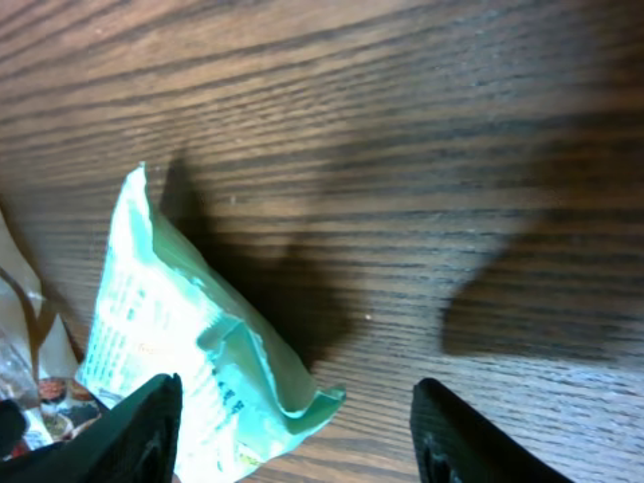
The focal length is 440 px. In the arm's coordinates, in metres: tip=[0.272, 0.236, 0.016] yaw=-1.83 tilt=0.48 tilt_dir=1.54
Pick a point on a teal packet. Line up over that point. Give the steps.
Teal packet: pixel (176, 326)
Going straight down, the gripper lands at: (344, 327)
Offset right in the picture ≈ -0.035 m
Offset up in the picture ≈ 0.005 m
Picture right, in the arm's axes = (cos(yaw), sin(yaw)) = (cos(-1.83), sin(-1.83)) = (-0.256, -0.967)
Picture up, in the arm's axes = (-sin(yaw), cos(yaw)) = (0.967, -0.256)
Move = offset right · picture right + offset up · picture up = -0.035 · (-0.256, -0.967) + 0.005 · (0.967, -0.256) = (0.014, 0.033) m
Goal = tip + move = (0.272, 0.236) + (0.014, 0.033) = (0.286, 0.269) m
Distance to move = √(0.014² + 0.033²) = 0.036 m
Lined up already (within 0.02 m)? 0.036 ≥ 0.02, so no
